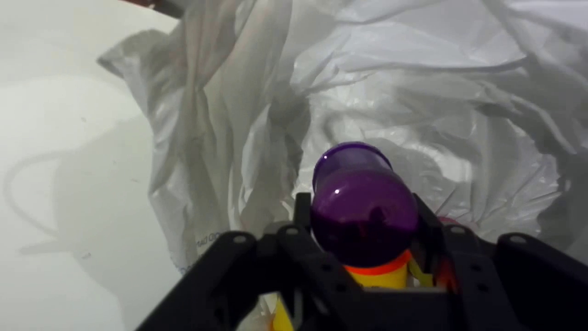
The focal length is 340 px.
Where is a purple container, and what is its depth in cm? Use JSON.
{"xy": [364, 217], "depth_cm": 13.8}
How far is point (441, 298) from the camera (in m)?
0.093
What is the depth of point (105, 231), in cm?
30.2
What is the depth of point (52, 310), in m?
0.345
